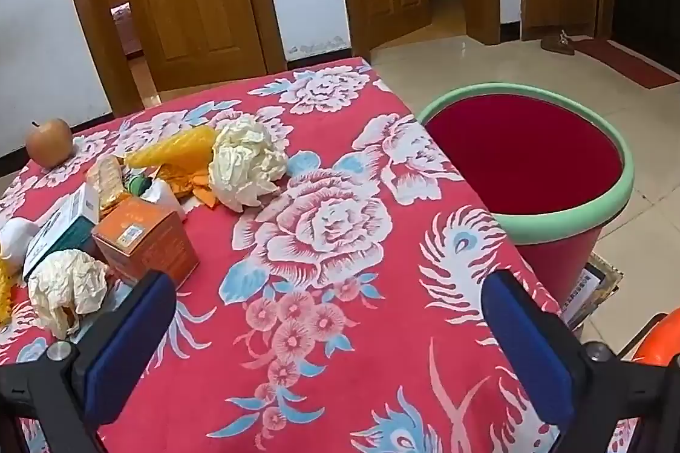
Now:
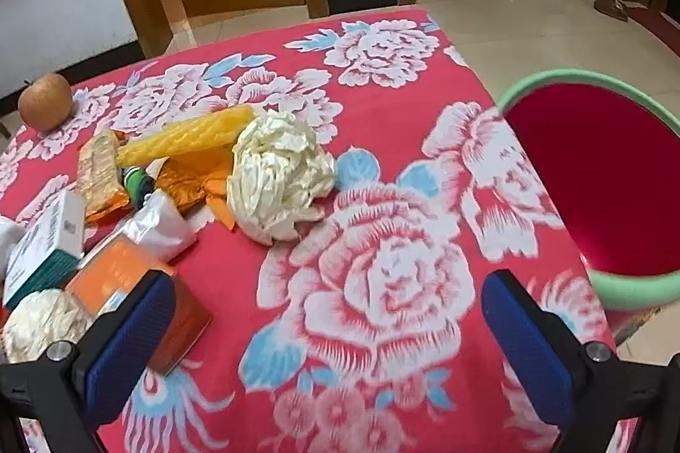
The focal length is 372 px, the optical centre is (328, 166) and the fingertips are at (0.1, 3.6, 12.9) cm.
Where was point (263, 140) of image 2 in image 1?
[233, 137]
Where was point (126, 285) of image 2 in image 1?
[139, 219]
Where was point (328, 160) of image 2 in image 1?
[281, 154]
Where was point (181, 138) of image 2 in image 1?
[174, 143]
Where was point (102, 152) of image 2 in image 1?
[107, 169]
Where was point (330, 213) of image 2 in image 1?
[284, 190]
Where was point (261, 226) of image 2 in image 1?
[234, 191]
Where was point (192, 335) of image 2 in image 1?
[183, 271]
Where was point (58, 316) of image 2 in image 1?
[79, 264]
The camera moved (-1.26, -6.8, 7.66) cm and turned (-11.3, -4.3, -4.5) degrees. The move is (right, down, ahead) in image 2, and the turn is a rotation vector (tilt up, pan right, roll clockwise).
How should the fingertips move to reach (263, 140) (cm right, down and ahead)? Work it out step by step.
In image 1: (233, 137)
Lens distortion: small
Corrected for the turn = (233, 137) rotated by (11.3, 4.3, 4.5) degrees = (265, 56)
Shift in y = 56 - 140 = -84 px
Pixels from centre = 56 - 166 = -110 px
Depth = (focal length · move down - pixels from centre · move ahead) / shift = (372 · (-6.8) - (-110) · 7.66) / (-84) = (-2529.6 - (-842.6)) / (-84) = -1687 / (-84) = 20.1 cm
Right of the camera = (x - centre x) · depth / focal length = (263 - 328) · 20.1 / 372 = -3.5 cm
Down from the camera = (y - centre y) · depth / focal length = (140 - 166) · 20.1 / 372 = -1.4 cm
Offset = (right, down, depth) - fingertips = (-3.5, -1.4, 20.1) - (0.1, 3.6, 12.9) = (-3.6, -5.0, 7.2) cm
Would closing now pinch that exact spot? no
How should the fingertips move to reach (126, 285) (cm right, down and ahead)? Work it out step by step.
In image 1: (139, 219)
Lens distortion: too large to triangulate
Estimated depth ≈ 13.6 cm
Right of the camera ≈ -8.6 cm
Down from the camera ≈ 5.0 cm
Offset = (right, down, depth) - fingertips = (-8.6, 5.0, 13.6) - (0.1, 3.6, 12.9) = (-8.7, 1.4, 0.7) cm
Would closing now pinch that exact spot? no
